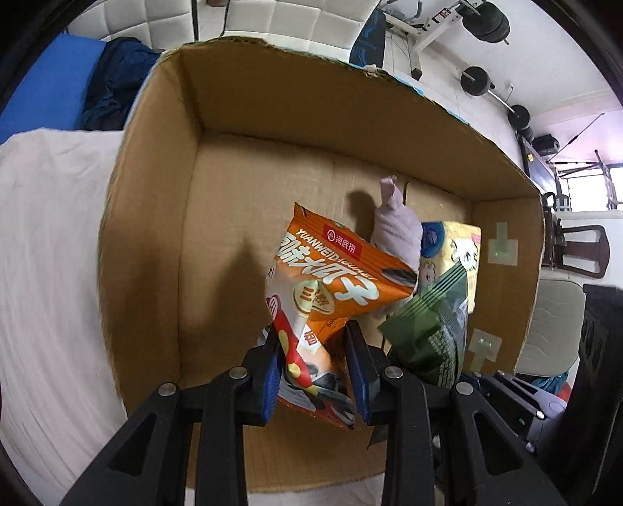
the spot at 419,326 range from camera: 11 cm.
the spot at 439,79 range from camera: 109 cm.
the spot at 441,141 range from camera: 14 cm.
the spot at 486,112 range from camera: 125 cm.
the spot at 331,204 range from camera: 20 cm.
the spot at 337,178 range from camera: 20 cm.
